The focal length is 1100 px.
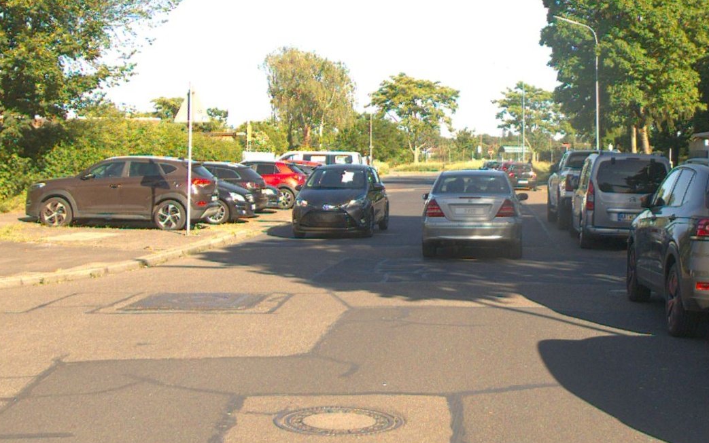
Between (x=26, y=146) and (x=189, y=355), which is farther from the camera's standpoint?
(x=26, y=146)

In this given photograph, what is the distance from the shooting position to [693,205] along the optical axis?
9.86 meters

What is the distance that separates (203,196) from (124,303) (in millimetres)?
13078

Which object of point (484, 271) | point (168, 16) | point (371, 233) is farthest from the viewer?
point (168, 16)

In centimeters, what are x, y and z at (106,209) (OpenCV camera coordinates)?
(-572, -27, 2557)

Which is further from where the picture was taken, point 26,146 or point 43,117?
point 26,146

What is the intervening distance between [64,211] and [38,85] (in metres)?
4.96

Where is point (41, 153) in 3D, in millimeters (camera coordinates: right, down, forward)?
(-9250, -1922, 32834)

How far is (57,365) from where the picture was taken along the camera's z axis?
8.73 meters

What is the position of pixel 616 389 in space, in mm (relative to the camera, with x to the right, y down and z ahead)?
(1795, 1096, 7527)

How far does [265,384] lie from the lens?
7683 mm

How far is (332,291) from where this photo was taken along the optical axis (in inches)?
534

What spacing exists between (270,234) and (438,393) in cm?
1765

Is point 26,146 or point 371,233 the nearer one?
point 371,233

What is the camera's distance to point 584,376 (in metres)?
8.01

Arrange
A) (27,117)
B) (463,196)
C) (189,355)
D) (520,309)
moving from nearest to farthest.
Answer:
1. (189,355)
2. (520,309)
3. (463,196)
4. (27,117)

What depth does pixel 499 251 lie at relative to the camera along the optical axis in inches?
768

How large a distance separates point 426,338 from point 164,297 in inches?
169

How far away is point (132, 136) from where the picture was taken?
126 ft

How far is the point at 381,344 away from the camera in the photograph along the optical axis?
30.6ft

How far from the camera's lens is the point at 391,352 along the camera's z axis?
350 inches

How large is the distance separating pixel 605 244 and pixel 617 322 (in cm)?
1072

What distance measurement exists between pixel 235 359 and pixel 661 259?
4634 mm
